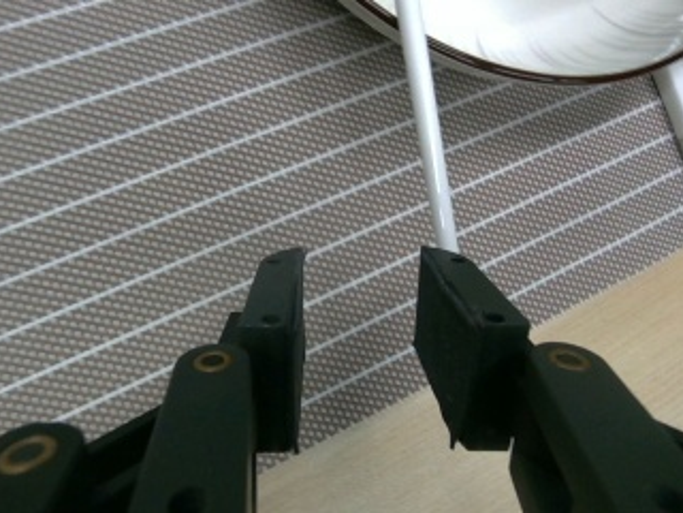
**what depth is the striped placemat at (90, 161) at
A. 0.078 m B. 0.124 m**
B

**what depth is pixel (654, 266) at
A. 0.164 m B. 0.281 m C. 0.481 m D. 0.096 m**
A

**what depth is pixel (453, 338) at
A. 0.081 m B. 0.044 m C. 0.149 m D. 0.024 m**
A

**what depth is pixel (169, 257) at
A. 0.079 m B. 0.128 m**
B

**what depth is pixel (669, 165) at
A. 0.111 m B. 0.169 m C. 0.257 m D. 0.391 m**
B

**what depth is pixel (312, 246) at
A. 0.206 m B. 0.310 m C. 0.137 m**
C

